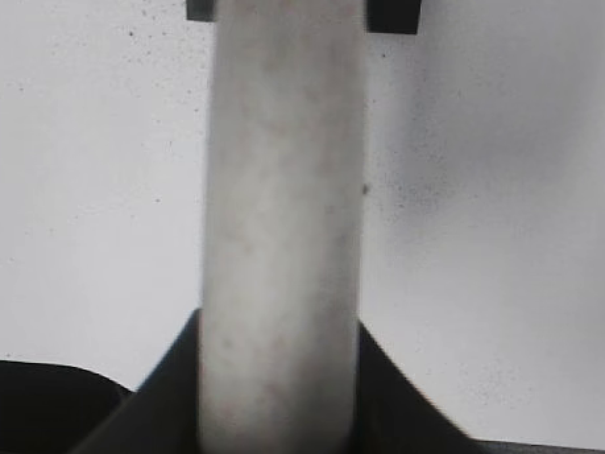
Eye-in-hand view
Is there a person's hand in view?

No, no hand is visible.

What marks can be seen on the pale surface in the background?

It is scattered with small dark specks.

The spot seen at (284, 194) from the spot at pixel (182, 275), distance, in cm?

20.3

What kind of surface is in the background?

A plain, whitish-grey surface.

